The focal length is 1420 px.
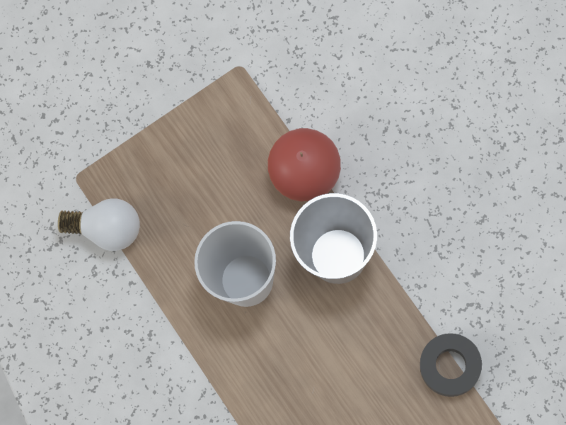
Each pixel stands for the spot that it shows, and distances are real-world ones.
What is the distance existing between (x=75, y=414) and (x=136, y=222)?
0.716ft

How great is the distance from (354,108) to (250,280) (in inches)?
8.89

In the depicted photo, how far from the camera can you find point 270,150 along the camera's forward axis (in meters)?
1.534

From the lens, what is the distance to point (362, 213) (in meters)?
1.465

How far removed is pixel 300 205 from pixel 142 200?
177 mm

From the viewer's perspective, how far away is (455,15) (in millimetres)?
1603

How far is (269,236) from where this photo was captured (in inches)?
61.43

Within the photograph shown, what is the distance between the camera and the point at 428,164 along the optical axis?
1566 millimetres

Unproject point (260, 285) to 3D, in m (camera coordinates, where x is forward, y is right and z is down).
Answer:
(1.545, -0.024, 0.079)

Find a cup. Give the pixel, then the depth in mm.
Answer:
(333, 237), 1550 mm

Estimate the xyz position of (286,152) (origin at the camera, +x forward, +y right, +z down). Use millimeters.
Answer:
(1507, 3, -64)

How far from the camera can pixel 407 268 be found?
5.057 feet

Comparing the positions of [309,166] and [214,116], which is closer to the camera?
[309,166]

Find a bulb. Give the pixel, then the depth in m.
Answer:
(103, 224), 1.522 m

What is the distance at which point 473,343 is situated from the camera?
149.5 centimetres

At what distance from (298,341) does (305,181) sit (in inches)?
6.85

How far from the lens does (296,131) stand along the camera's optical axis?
4.995 feet

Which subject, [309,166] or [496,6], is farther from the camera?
[496,6]
